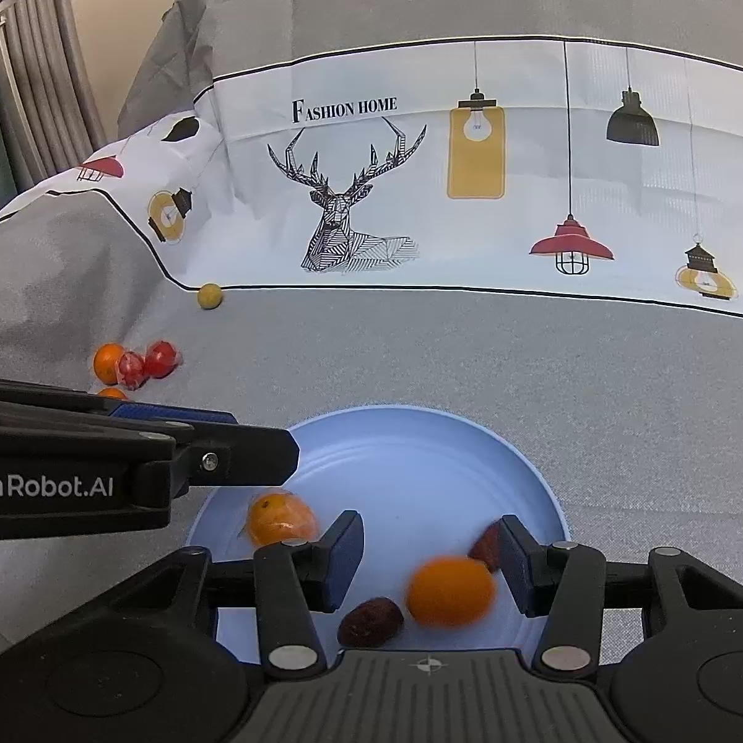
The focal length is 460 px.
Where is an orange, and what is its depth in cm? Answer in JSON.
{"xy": [450, 590], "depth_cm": 19.7}
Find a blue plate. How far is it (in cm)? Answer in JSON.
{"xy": [426, 479], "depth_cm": 25.9}
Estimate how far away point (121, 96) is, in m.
0.619
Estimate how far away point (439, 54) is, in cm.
39.2
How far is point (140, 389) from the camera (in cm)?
35.0
